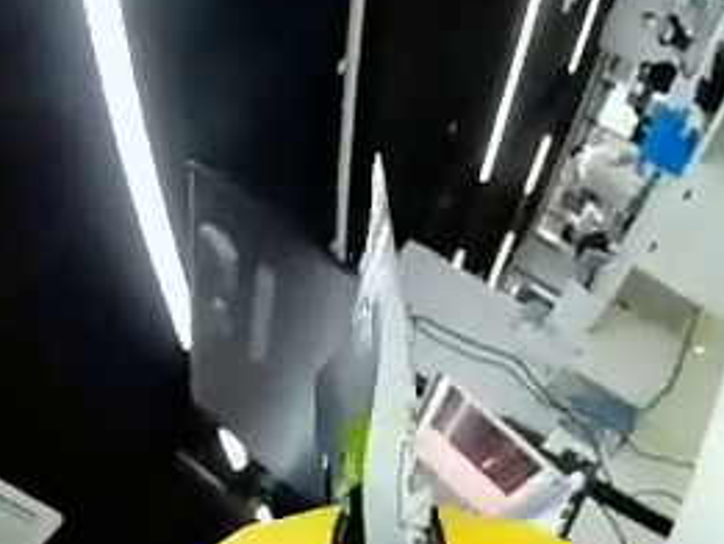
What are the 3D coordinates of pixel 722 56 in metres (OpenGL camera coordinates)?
(1.580, 0.940, -2.103)

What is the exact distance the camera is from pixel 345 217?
4.22m

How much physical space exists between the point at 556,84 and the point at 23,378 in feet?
16.99

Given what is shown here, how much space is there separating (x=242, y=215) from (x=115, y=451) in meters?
3.08

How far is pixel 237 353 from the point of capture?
95.9 cm

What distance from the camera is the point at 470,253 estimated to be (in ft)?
18.79

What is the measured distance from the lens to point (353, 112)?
3448mm

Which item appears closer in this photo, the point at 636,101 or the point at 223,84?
the point at 223,84

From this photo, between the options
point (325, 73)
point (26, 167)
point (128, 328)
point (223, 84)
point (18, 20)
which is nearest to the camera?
point (18, 20)

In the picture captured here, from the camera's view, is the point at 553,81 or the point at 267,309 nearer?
the point at 267,309

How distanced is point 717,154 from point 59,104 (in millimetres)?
2815

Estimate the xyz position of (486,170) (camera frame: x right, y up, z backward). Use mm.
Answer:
(1169, 951, -5376)

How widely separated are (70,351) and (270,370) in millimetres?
2186

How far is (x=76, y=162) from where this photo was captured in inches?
86.15

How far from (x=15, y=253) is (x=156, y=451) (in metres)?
1.90

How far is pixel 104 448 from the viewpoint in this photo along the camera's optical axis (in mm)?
3167

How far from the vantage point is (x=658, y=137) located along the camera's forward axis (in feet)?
8.41

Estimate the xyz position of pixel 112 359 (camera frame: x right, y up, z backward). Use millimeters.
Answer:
(-1336, -472, -2923)

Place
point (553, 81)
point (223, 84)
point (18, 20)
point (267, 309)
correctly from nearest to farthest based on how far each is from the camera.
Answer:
point (267, 309) → point (18, 20) → point (223, 84) → point (553, 81)

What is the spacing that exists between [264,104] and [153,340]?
142.0cm

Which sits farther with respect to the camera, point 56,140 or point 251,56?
point 251,56

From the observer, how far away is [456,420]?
83.8cm

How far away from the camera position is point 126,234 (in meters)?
2.61
